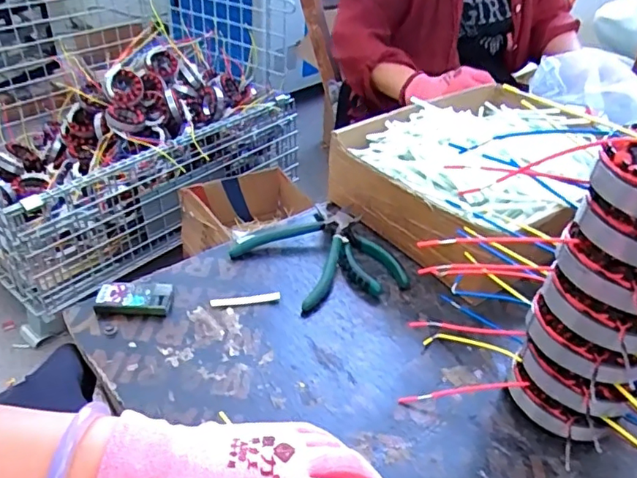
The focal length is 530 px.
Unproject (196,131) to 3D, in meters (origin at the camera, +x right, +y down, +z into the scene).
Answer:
(-0.289, -0.253, 1.254)

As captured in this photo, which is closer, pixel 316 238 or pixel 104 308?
pixel 104 308

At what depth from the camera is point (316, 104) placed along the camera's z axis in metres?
2.18

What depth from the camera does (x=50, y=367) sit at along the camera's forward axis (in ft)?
1.46

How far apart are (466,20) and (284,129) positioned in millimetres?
590

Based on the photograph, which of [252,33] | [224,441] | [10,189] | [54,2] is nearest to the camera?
[224,441]

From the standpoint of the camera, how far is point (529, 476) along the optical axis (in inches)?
15.62

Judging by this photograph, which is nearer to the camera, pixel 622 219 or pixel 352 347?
pixel 622 219

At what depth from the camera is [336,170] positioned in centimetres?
62.5

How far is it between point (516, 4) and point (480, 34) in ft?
0.28

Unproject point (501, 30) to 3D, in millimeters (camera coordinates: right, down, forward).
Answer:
(353, -402, 1052)

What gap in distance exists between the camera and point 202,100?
52.76 inches

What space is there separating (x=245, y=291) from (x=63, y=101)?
1.43m

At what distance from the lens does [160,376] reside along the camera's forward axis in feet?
1.44

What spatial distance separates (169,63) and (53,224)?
54.4 cm

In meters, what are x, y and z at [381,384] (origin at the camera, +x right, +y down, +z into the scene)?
(0.053, 0.124, 0.454)

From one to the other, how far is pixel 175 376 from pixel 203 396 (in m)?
0.03

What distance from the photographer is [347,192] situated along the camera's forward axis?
62.7 cm

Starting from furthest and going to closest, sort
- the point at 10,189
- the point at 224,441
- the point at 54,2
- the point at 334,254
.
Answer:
1. the point at 54,2
2. the point at 10,189
3. the point at 334,254
4. the point at 224,441

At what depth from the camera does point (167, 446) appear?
0.30m

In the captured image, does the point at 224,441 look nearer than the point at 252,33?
Yes

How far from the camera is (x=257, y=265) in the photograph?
562mm

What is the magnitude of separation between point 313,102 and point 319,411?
74.25 inches
